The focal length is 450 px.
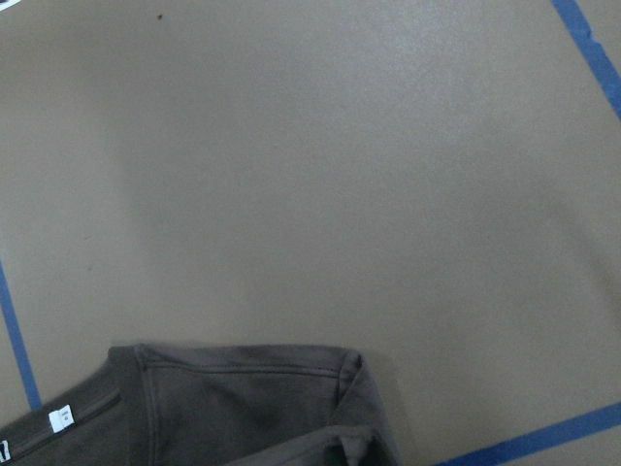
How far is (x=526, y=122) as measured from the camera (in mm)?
238

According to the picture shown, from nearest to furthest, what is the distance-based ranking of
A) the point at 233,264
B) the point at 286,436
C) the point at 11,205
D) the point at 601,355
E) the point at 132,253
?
the point at 601,355, the point at 286,436, the point at 233,264, the point at 132,253, the point at 11,205

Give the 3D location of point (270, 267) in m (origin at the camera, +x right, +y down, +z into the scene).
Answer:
(-0.025, 0.021, 0.266)

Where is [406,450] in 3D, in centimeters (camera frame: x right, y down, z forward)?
(5.0, 11.5, 23.6)

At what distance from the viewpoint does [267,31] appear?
283mm

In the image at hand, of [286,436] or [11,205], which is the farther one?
[11,205]

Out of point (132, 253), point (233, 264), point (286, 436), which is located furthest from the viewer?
point (132, 253)

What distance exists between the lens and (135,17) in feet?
1.016

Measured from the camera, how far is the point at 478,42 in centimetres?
24.8

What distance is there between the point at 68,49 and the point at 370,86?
0.729 ft

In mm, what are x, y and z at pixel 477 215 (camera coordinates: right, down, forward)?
(89, -9, 240)

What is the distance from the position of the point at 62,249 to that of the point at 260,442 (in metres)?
0.185

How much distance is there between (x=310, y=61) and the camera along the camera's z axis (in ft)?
0.896

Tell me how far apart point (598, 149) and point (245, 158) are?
194mm

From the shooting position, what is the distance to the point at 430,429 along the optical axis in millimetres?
235

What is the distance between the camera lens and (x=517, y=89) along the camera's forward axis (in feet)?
0.790

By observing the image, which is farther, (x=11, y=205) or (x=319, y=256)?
(x=11, y=205)

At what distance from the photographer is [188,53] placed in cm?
29.6

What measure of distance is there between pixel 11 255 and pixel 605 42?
1.293 ft

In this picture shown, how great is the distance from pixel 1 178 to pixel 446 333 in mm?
325

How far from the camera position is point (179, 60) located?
298 mm

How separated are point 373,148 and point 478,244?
7.9 centimetres
